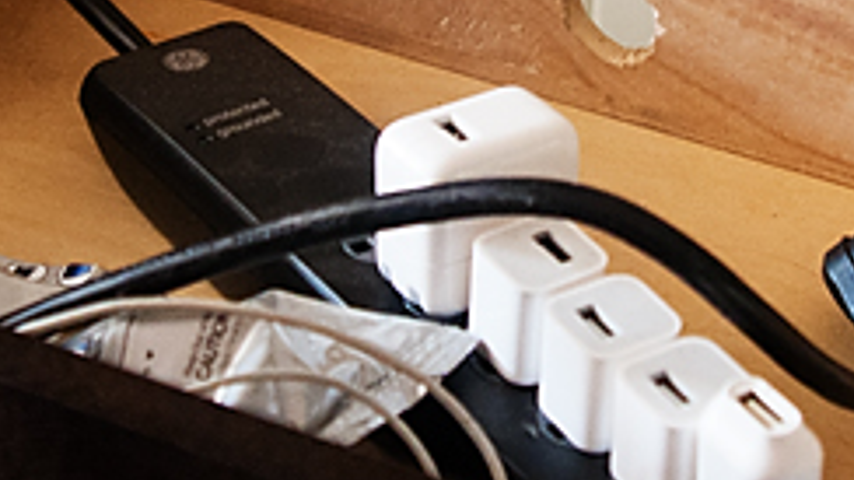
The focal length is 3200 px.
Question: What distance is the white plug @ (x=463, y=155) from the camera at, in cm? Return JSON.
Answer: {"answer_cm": 71.4}

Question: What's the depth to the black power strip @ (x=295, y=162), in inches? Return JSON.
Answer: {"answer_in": 30.6}

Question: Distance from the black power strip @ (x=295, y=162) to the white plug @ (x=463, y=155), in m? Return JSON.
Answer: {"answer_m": 0.077}

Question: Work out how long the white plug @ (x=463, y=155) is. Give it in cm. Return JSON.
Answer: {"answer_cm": 5.3}

